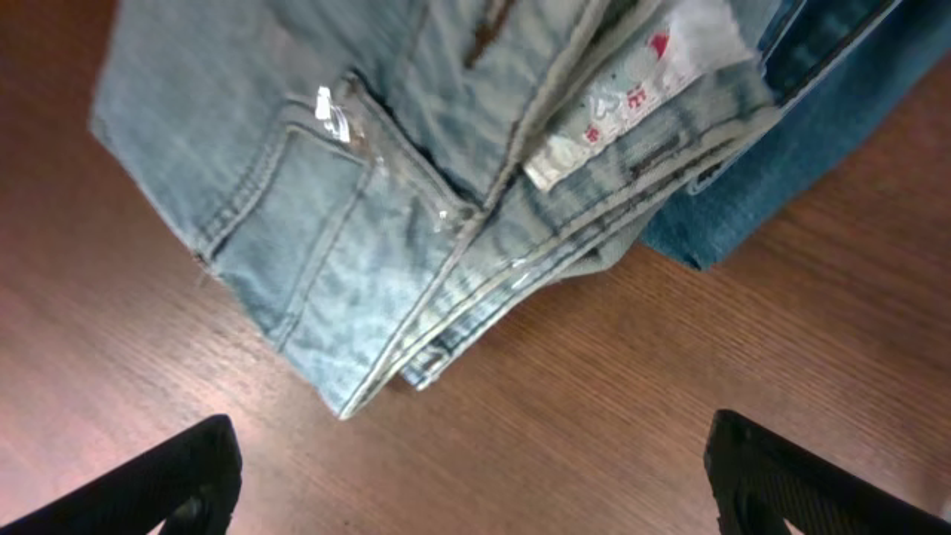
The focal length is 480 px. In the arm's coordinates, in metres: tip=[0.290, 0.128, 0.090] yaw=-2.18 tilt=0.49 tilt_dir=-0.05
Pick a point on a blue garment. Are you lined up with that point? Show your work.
Blue garment: pixel (705, 222)
Spot straight below the gripper: (544, 343)
Gap right in the image ≈ 0.053 m
Gap up in the image ≈ 0.046 m
Image right, in the arm's axes = (cos(yaw), sin(yaw)) = (cos(-2.18), sin(-2.18)) = (-0.572, -0.820)
Image up, in the arm's axes = (-sin(yaw), cos(yaw)) = (0.820, -0.572)
Move = gap right × image right + gap up × image up = 0.053 × (-0.572, -0.820) + 0.046 × (0.820, -0.572) = (0.007, -0.070) m
New position = tip + move = (0.290, 0.128) + (0.007, -0.070) = (0.297, 0.058) m
Length of the move = √(0.007² + (-0.070)²) = 0.070 m
Lined up (within 0.02 m)? 0.070 ≥ 0.02, so no
